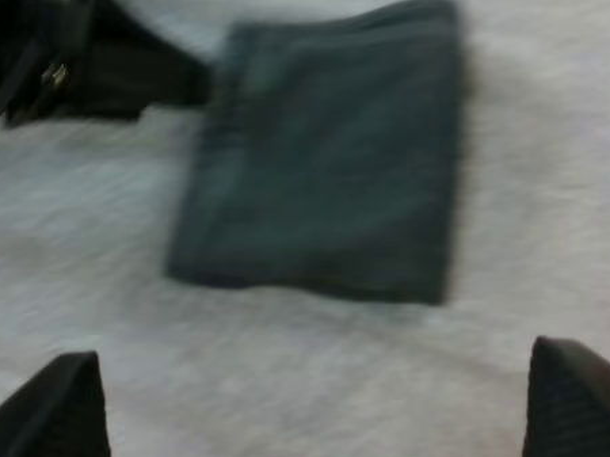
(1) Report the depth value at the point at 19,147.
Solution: In camera coordinates, the point at 19,147 has a depth of 47.8cm.
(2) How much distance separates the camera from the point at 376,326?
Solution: Along the camera's viewing axis, the point at 376,326 is 40.0cm out.
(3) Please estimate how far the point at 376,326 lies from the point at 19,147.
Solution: The segment joining the point at 376,326 and the point at 19,147 has a length of 23.6cm.
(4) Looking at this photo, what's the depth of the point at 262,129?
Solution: Along the camera's viewing axis, the point at 262,129 is 44.5cm out.
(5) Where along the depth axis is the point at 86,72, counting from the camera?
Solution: The point at 86,72 sits 33.7cm from the camera.
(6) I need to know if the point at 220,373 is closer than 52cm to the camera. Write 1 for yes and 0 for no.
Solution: 1
